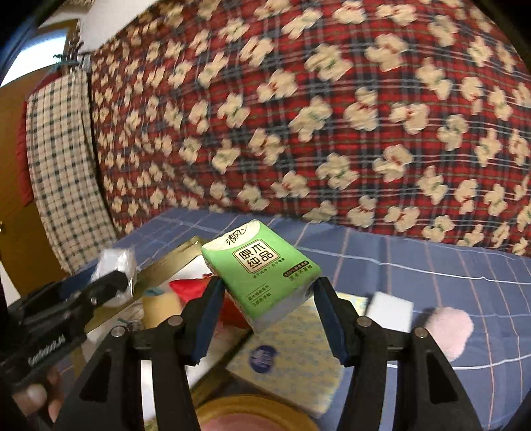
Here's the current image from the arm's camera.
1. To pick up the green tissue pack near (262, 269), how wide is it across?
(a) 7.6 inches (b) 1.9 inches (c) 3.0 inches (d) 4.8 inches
b
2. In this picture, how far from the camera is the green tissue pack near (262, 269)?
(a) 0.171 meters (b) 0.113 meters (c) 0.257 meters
b
